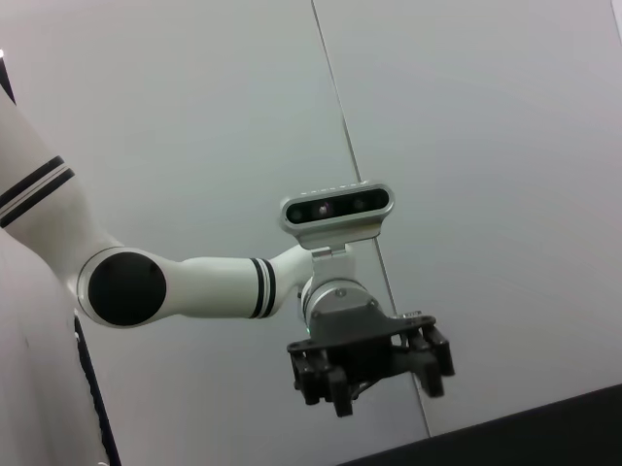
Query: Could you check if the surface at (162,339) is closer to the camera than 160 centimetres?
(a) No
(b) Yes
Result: b
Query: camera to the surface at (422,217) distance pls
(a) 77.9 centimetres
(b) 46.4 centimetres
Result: a
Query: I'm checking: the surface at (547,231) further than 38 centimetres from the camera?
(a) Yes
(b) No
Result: a
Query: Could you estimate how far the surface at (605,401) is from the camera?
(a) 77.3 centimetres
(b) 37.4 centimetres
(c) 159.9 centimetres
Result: a
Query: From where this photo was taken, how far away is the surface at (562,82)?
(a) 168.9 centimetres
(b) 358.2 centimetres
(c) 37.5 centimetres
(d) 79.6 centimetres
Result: d
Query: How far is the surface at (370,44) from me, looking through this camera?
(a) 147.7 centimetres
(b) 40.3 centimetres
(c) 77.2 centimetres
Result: c
